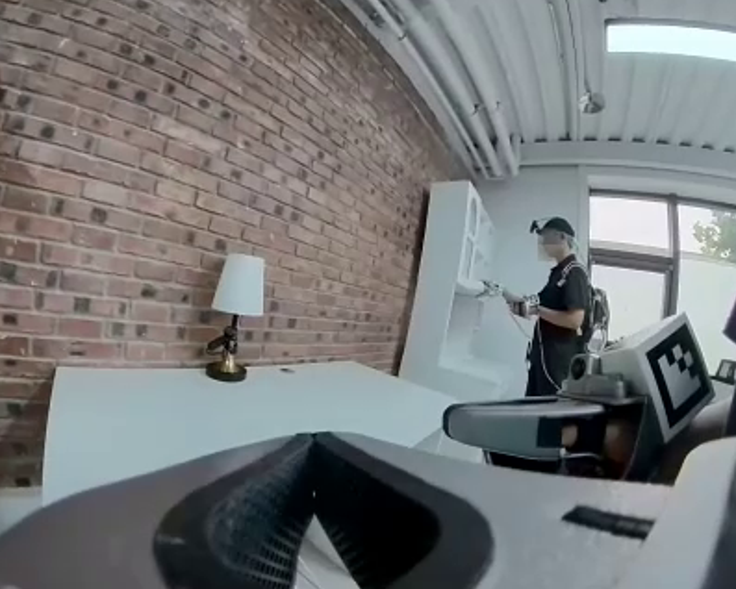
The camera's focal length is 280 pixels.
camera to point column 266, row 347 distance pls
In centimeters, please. 101.8 centimeters
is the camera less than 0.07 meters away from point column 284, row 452 no
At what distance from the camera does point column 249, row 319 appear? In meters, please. 0.940 meters
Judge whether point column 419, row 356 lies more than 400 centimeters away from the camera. no
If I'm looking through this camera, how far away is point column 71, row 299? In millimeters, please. 462 millimeters
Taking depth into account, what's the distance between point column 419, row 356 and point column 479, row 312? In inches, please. 34.1 inches
